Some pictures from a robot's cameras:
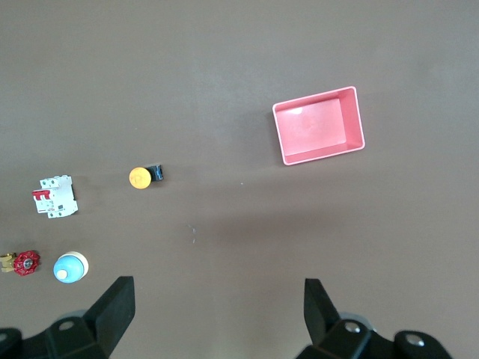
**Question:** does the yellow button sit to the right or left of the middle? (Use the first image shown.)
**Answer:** left

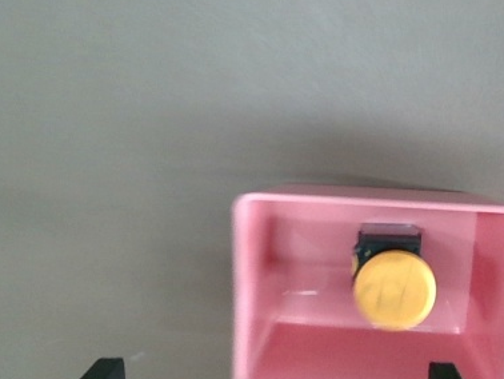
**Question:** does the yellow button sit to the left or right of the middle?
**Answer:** right

